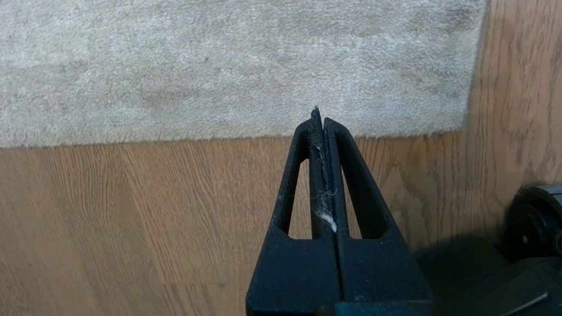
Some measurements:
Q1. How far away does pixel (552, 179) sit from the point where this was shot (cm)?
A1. 50.9

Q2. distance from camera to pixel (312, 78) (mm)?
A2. 451

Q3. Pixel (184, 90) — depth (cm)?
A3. 46.9

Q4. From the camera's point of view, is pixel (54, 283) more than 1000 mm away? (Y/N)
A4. N

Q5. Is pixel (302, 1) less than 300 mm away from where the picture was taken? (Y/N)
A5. N

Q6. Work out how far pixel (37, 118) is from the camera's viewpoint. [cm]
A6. 50.4

